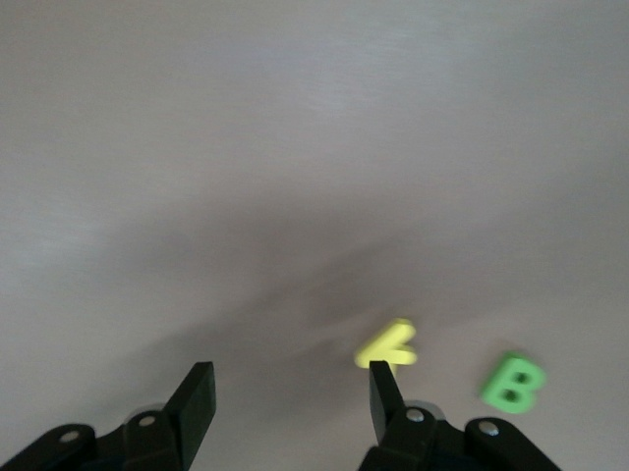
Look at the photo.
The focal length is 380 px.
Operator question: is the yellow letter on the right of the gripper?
yes
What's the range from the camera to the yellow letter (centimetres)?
18.6 centimetres
